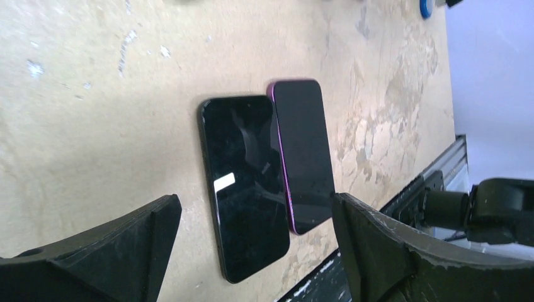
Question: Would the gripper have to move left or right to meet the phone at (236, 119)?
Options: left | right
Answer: left

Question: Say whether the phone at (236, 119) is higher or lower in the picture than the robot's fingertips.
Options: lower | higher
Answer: higher

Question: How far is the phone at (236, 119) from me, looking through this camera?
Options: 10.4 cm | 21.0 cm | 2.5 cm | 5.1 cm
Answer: 21.0 cm

